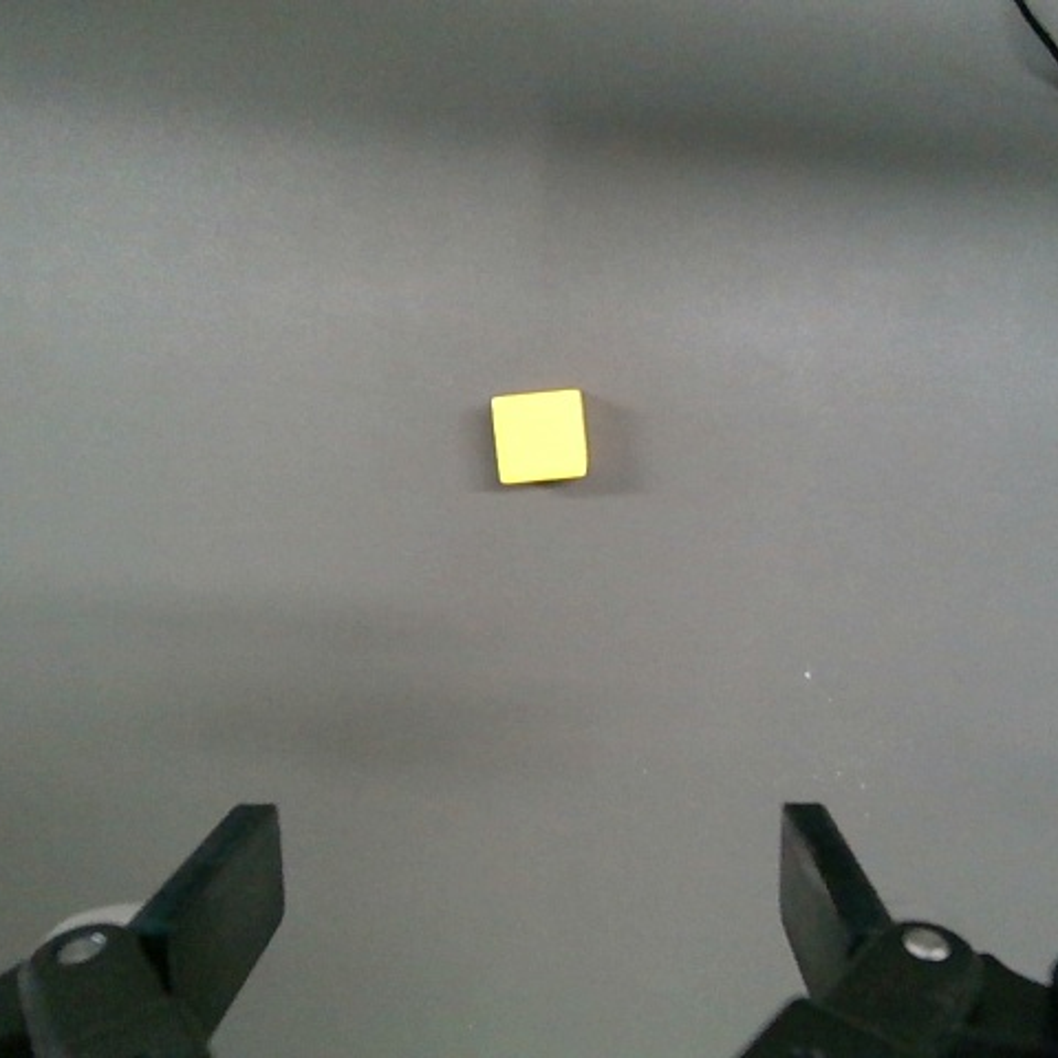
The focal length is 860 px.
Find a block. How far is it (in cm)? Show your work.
Position in the image: (543, 441)
Edges: (496, 441), (584, 432)
Size in the image = √((584 − 496)² + (441 − 432)²) = 88 px
True size ≈ 5.0 cm
Distance from the camera = focal length × true size / size in the image = 860 × 5.0 / 88 = 48.9 cm
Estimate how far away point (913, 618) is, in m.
0.547
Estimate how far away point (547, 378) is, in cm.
53.2
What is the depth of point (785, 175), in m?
0.508
